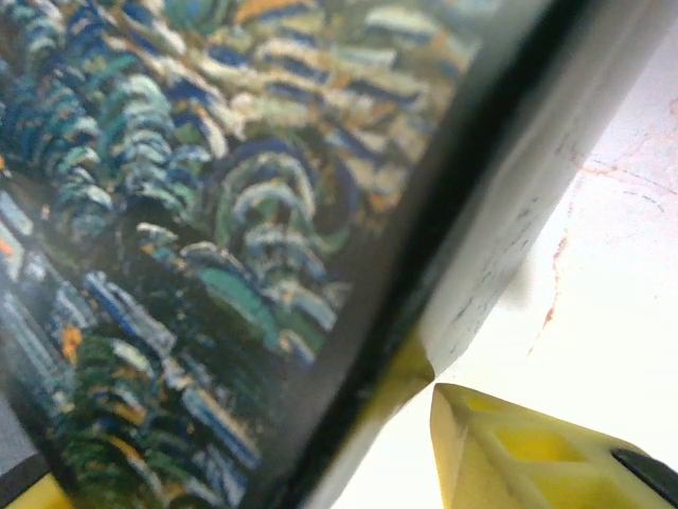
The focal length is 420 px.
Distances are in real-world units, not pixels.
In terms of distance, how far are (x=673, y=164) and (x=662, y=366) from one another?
41 millimetres

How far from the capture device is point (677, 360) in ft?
0.276

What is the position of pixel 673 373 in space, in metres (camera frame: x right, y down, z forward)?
(0.069, 0.024, 0.084)

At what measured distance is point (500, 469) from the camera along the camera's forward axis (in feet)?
0.194

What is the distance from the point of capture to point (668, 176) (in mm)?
85

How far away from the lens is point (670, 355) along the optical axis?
0.085m

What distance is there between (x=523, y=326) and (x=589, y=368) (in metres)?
0.016

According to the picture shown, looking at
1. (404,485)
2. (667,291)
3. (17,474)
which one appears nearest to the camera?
(17,474)

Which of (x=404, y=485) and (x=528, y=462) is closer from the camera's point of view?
(x=528, y=462)

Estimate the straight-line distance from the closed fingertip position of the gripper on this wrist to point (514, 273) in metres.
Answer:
0.050

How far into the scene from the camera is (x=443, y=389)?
8.6cm

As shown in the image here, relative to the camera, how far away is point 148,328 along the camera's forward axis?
0.046 meters

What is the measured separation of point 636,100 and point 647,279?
0.125 ft

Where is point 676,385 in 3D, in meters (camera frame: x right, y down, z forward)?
(0.069, 0.027, 0.084)

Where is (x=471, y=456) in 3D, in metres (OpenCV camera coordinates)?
(0.022, 0.033, 0.068)

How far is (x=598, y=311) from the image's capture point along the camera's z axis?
0.298ft

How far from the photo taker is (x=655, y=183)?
0.282ft

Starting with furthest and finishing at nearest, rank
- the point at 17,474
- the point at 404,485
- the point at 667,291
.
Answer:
the point at 404,485 > the point at 667,291 > the point at 17,474

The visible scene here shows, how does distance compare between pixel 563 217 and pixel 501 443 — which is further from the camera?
pixel 563 217

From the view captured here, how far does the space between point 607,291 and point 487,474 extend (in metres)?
0.052

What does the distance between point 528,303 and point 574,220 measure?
22mm

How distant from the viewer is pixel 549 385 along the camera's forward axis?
0.095 meters

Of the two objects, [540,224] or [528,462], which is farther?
[540,224]

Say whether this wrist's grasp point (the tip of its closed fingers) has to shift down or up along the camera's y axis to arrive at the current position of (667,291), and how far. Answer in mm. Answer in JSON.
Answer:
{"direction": "up", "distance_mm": 26}

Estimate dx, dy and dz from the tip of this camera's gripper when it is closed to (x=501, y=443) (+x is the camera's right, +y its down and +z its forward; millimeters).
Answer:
(25, -3, -27)

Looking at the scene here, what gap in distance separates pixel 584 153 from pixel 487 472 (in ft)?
0.227

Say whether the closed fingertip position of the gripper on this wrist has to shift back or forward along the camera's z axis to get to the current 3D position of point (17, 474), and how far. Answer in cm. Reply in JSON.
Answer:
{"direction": "back", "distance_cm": 3.6}
